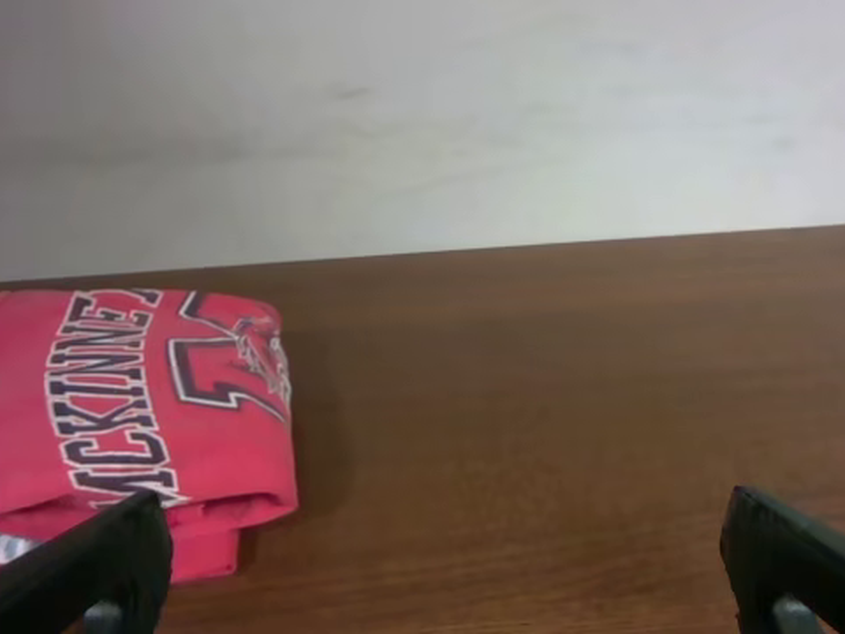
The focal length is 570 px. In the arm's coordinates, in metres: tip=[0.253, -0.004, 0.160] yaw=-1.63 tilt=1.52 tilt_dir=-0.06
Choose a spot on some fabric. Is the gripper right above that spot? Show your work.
Fabric: pixel (83, 397)
Spot straight below the gripper: below the image
Gap right in the image ≈ -0.186 m
Gap up in the image ≈ 0.162 m
Image right, in the arm's axes = (cos(yaw), sin(yaw)) = (cos(-1.63), sin(-1.63)) = (-0.059, -0.998)
Image up, in the arm's axes = (-sin(yaw), cos(yaw)) = (0.998, -0.059)
Move = gap right * image right + gap up * image up = -0.186 * (-0.059, -0.998) + 0.162 * (0.998, -0.059) = (0.173, 0.176) m
Goal = tip + move = (0.253, -0.004) + (0.173, 0.176) = (0.426, 0.172) m
Distance to move = sqrt(0.173^2 + 0.176^2) = 0.247 m
Lined up (within 0.02 m)? 0.247 >= 0.02, so no
